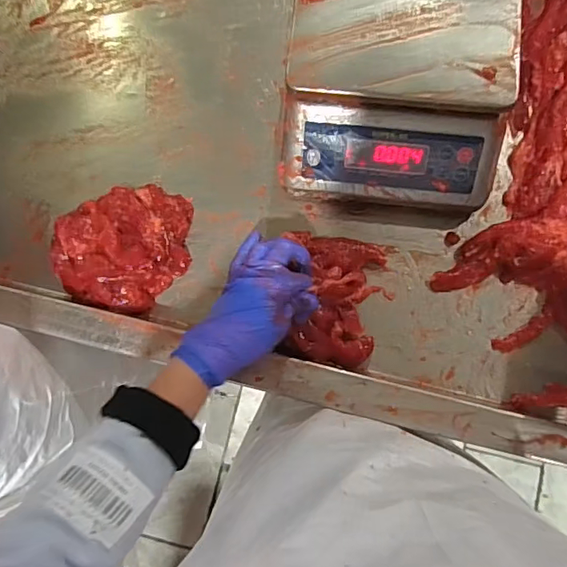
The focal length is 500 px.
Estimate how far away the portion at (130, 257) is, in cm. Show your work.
Opposite edges: (50, 252), (189, 251)
Real size: about 15.7 cm
Apparent size = sqrt((189 - 50)^2 + (252 - 251)^2) = 139 px
Depth = focal length * real size / apparent size = 500 * 15.7 / 139 = 56.5 cm
